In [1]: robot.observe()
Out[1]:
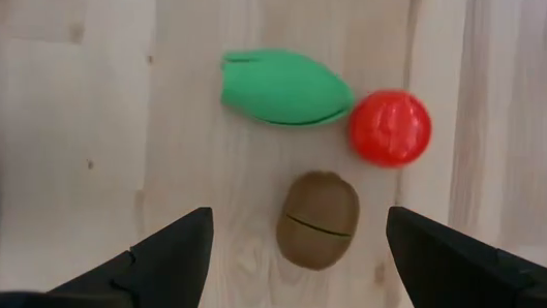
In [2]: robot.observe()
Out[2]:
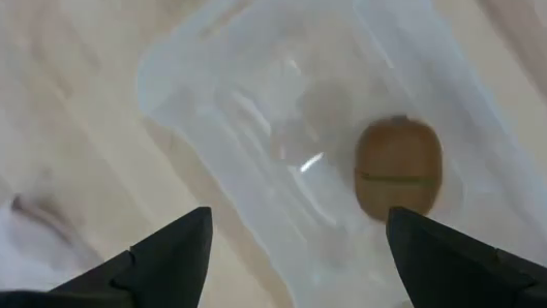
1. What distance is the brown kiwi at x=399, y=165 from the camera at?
~194 mm
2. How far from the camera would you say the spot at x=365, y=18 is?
~218 mm
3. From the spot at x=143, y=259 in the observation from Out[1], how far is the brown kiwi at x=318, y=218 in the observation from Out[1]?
~152 mm
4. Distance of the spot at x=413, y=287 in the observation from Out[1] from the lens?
~91 mm
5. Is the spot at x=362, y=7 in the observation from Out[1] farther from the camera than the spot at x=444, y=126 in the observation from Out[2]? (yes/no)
yes
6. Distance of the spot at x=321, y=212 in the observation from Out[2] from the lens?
~241 mm
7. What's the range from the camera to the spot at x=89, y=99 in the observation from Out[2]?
~257 mm
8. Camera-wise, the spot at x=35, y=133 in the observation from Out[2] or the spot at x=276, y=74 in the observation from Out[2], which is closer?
the spot at x=276, y=74 in the observation from Out[2]
